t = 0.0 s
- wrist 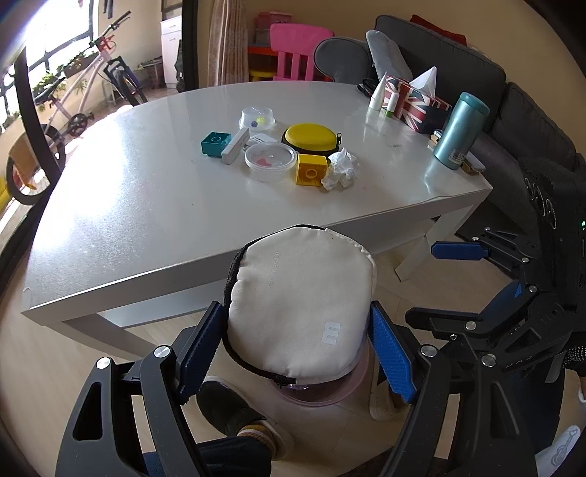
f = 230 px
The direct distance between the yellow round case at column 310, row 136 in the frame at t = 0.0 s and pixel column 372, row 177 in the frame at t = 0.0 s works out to 10.1cm.
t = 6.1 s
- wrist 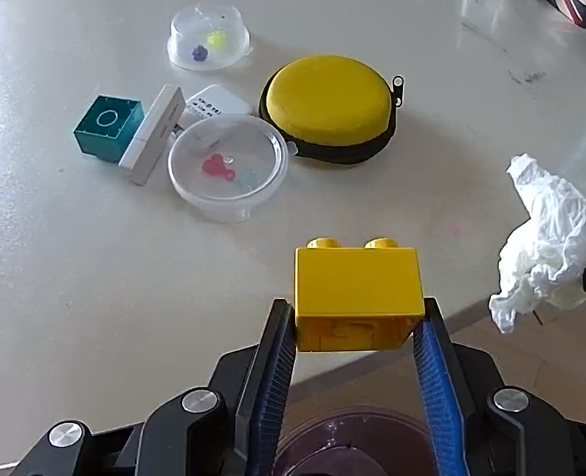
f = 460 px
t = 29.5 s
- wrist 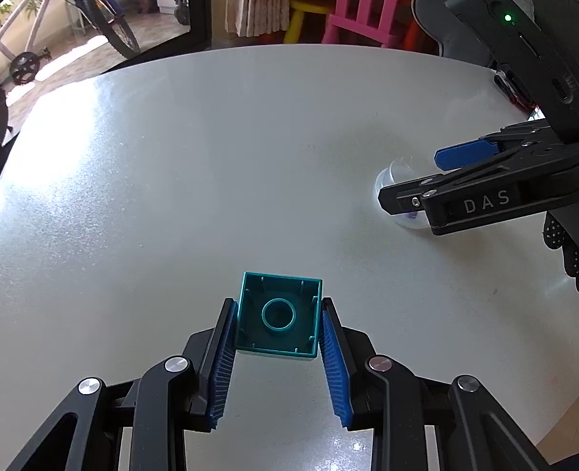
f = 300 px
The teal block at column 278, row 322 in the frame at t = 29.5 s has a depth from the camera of 11.3cm.
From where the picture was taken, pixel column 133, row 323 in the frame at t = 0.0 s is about 34.6cm away.
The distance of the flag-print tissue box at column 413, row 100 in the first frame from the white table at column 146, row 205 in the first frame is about 56.6cm.
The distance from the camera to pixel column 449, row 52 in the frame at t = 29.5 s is 55.0cm.
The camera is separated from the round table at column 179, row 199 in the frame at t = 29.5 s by 21.2cm.
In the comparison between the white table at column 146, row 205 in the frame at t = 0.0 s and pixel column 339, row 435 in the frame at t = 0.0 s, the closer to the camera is the white table at column 146, row 205 in the frame at t = 0.0 s.
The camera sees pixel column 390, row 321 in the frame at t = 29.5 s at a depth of 17.7cm.
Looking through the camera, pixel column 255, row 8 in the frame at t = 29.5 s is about 97.5cm away.
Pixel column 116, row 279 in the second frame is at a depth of 21.5cm.
